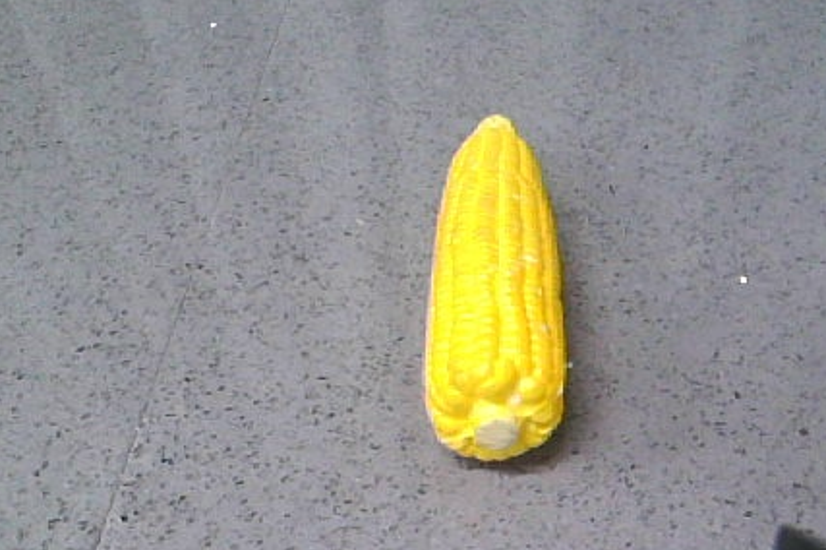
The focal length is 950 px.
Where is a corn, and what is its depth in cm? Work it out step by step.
Location: (496, 339)
Edge pixels: (432, 287), (560, 287)
Apparent size = 560 − 432 = 128 px
Actual size ≈ 4.4 cm
Distance = focal length × actual size ÷ apparent size = 950 × 4.4 ÷ 128 = 32.7 cm
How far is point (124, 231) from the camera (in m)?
0.403
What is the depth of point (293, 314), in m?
0.373
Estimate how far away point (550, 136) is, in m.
0.454
